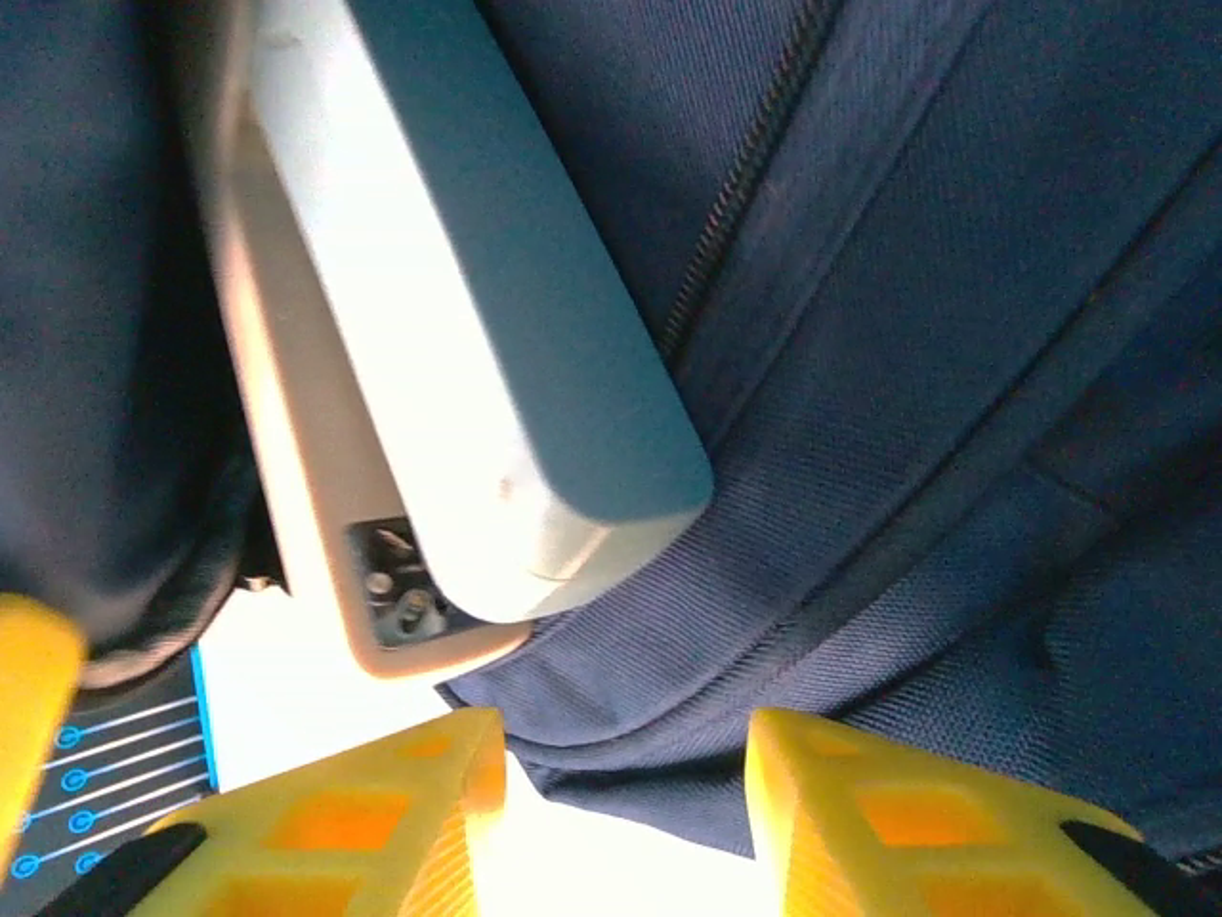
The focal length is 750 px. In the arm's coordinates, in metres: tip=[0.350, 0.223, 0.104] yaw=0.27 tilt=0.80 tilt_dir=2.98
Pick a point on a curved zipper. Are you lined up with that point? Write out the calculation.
Curved zipper: at (749, 151)
Going straight down, the gripper lands at: (737, 674)
Error right in the image ≈ 0.007 m
Error up in the image ≈ 0.072 m
Image right, in the arm's axes = (cos(yaw), sin(yaw)) = (cos(0.27), sin(0.27)) = (0.964, 0.267)
Image up, in the arm's axes = (-sin(yaw), cos(yaw)) = (-0.267, 0.964)
Move = error right × image right + error up × image up = 0.007 × (0.964, 0.267) + 0.072 × (-0.267, 0.964) = (-0.012, 0.071) m
Goal = tip + move = (0.350, 0.223) + (-0.012, 0.071) = (0.338, 0.294) m
Distance to move = √((-0.012)² + 0.071²) = 0.072 m
Lined up (within 0.02 m)? 0.072 ≥ 0.02, so no
